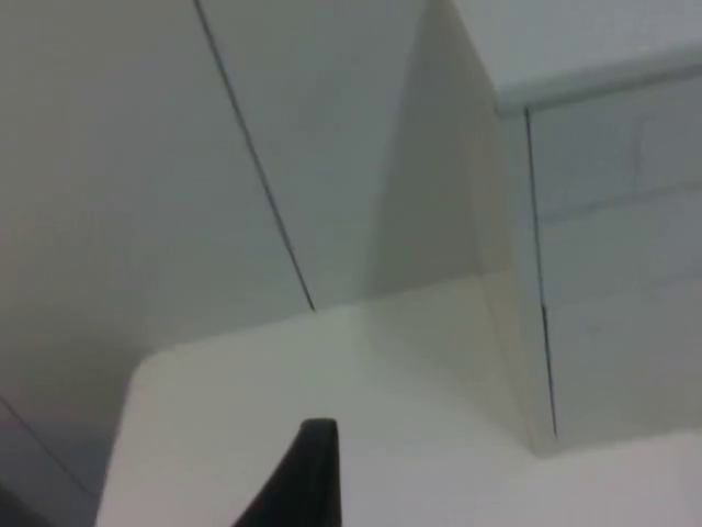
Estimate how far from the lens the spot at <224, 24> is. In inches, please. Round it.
22in
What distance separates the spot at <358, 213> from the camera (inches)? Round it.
28in
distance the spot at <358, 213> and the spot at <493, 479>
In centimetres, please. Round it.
29cm
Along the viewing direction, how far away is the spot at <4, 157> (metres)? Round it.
0.62m
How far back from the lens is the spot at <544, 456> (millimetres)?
562mm
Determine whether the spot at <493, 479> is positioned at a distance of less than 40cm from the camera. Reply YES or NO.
NO
